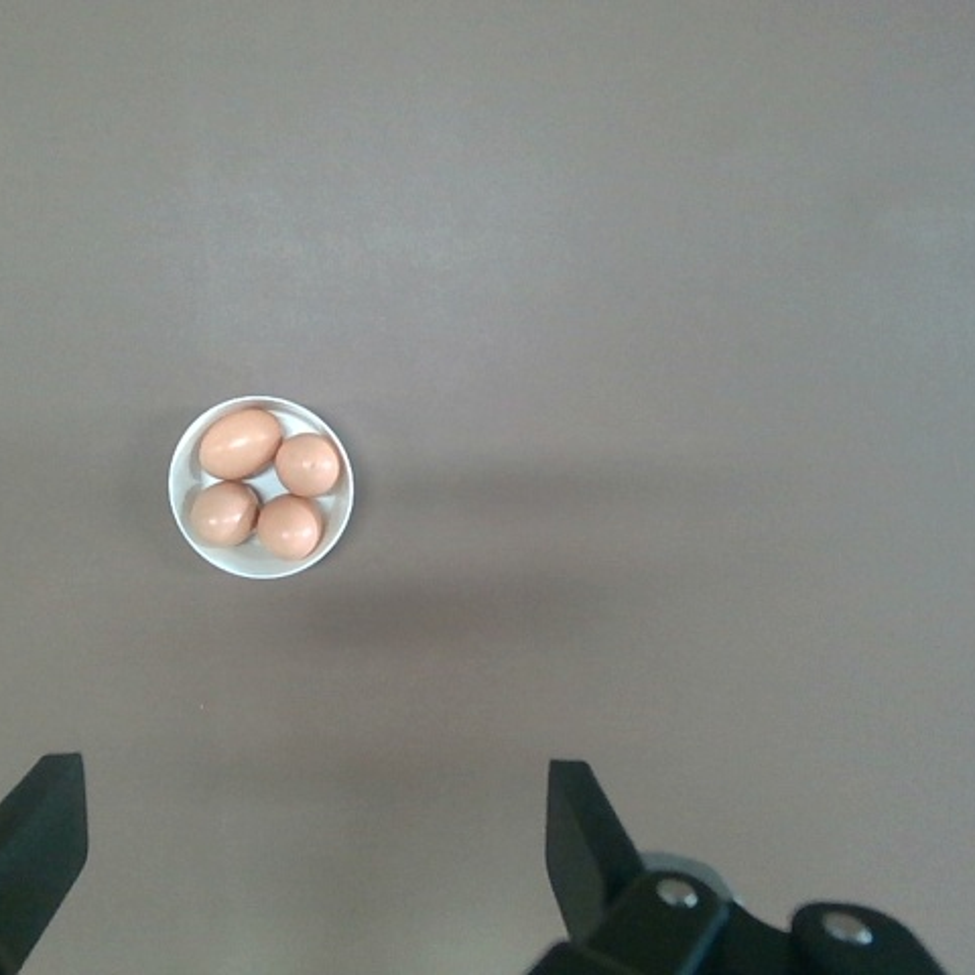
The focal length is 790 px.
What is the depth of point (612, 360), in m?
0.532
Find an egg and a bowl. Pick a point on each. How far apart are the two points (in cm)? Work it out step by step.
Egg: at (242, 441), depth ≈ 50.6 cm
Bowl: at (246, 559), depth ≈ 52.0 cm
Difference across the image ≈ 7.7 cm
Depth difference = 52.0 - 50.6 = 1.4 cm
Straight-line distance = √(difference across the image² + depth difference²) = √(7.7² + 1.4²) = 7.8 cm
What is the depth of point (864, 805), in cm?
58.2
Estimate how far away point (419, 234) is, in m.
0.520
